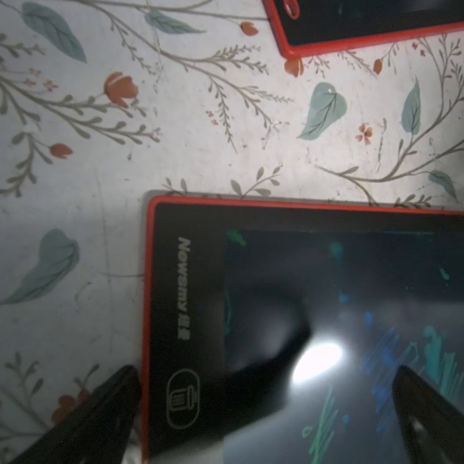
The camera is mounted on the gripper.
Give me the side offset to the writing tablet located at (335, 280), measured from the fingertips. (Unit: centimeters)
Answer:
right 3.3
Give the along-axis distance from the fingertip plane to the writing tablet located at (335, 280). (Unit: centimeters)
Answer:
3.7
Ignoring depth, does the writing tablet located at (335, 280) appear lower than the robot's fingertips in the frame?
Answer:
no
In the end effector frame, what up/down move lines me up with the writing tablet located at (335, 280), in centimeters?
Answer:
up 1.3
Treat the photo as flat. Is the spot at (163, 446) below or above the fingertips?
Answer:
below
